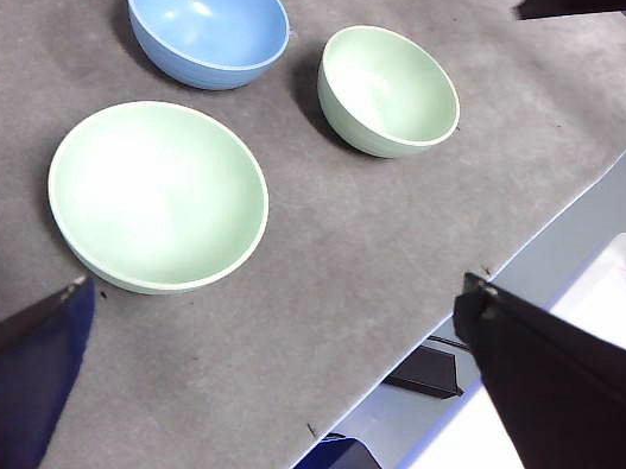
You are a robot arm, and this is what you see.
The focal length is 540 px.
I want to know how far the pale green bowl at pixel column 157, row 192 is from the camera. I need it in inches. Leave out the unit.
15.3
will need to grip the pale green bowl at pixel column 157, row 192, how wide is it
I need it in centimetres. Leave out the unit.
13.8
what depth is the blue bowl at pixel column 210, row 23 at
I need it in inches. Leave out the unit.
19.7
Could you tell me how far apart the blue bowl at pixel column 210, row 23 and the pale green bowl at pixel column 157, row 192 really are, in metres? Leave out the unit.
0.194
